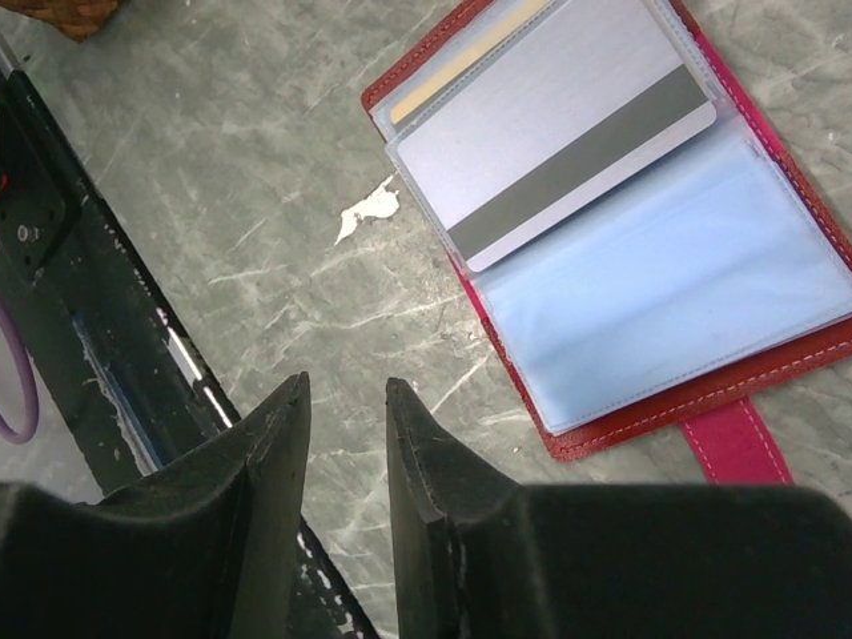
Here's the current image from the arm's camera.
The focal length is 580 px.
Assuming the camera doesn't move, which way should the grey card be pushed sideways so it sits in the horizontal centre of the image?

Left

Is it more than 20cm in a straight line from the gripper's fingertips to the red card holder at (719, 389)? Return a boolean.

False

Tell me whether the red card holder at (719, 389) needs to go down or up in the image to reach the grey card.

Up

